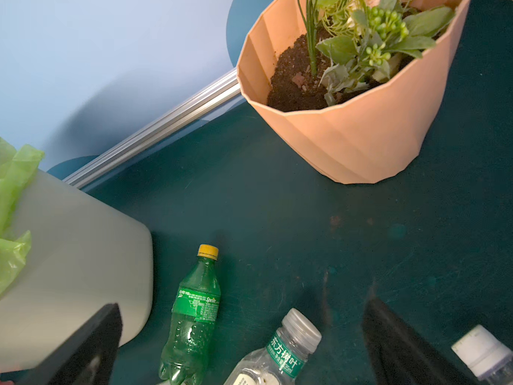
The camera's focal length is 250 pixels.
Operator: Would a robot that picked up the white cap seen at (483, 353) and carried it to the green Sprite bottle need to move it farther from the camera or closer to the camera?
Robot: Farther.
Operator: Someone wants to drag the green Sprite bottle to the white cap seen at (483, 353). Do they drag it right or left in the picture?
Robot: Right.
Operator: What horizontal direction, left or right, takes the white cap seen at (483, 353) to the yellow cap seen at (207, 251) in this picture?
Robot: Left.
Operator: In the wrist camera image, which vertical direction is the green Sprite bottle from the yellow cap seen at (207, 251)? Reply with down or up.
Robot: Down.
Operator: The yellow cap seen at (207, 251) is where the white cap seen at (483, 353) needs to go. Does it have to move closer to the camera or farther from the camera?
Robot: Farther.
Operator: To bring the yellow cap seen at (207, 251) over to the white cap seen at (483, 353), does the robot need to move it down or up in the image?
Robot: Down.
